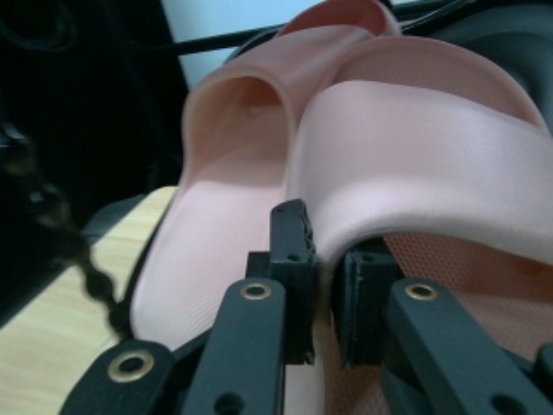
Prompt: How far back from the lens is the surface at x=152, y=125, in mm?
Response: 1333 millimetres.

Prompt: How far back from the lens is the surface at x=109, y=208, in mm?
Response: 1552 millimetres.

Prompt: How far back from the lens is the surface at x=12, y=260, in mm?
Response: 1193 millimetres.

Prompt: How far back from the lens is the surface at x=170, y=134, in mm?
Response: 1389 millimetres.

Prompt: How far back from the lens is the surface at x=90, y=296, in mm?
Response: 208 millimetres.

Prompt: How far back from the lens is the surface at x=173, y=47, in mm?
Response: 1267 millimetres.

